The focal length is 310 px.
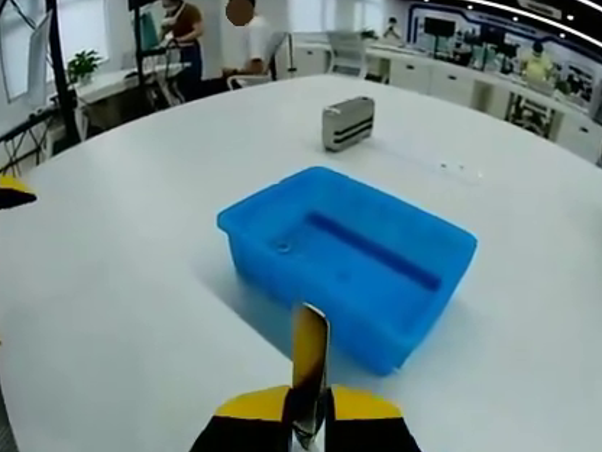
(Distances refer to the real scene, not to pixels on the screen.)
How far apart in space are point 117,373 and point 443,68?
2.611 meters

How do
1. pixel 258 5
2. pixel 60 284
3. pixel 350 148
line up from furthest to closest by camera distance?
pixel 258 5
pixel 350 148
pixel 60 284

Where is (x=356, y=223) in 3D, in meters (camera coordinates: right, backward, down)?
(0.052, -0.282, -0.002)

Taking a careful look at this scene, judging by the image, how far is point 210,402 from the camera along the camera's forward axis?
0.162m

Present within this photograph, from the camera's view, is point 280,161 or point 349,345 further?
point 280,161

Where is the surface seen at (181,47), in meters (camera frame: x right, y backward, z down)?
(-0.847, -1.783, -1.274)

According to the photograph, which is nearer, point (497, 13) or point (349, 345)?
point (349, 345)

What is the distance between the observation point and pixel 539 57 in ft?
9.397

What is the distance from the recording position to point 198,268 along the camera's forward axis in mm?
256

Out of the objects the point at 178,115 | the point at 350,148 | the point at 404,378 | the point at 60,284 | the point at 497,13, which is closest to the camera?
the point at 404,378

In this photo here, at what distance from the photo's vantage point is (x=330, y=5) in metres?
4.320

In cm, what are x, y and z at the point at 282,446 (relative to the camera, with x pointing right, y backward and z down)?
(-0.5, -6.1, 5.5)

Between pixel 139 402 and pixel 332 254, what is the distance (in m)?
0.197

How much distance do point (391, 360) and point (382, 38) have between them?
5817 millimetres

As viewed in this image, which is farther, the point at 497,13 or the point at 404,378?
the point at 497,13

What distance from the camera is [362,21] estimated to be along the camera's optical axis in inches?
189.83

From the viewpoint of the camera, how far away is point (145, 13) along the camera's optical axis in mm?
1249

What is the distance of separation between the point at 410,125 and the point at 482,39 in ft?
15.506

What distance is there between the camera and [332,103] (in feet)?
2.326

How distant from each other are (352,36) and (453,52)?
272.5cm

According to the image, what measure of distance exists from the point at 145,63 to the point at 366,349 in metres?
2.192

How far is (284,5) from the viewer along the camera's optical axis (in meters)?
3.102

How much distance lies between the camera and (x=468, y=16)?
3951 mm
